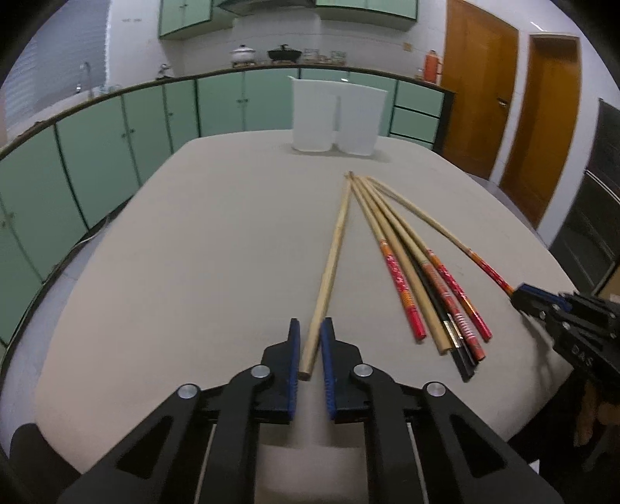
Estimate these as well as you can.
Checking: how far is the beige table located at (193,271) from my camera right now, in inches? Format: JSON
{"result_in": 6.1}
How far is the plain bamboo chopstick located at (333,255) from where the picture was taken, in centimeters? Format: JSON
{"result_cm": 17.0}
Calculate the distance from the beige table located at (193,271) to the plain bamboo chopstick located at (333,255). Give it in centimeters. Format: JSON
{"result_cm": 10.1}
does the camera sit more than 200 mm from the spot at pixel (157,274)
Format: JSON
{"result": false}
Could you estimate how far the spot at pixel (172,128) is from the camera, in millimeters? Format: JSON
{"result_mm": 1394}
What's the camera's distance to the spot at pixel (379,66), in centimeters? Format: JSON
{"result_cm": 153.9}
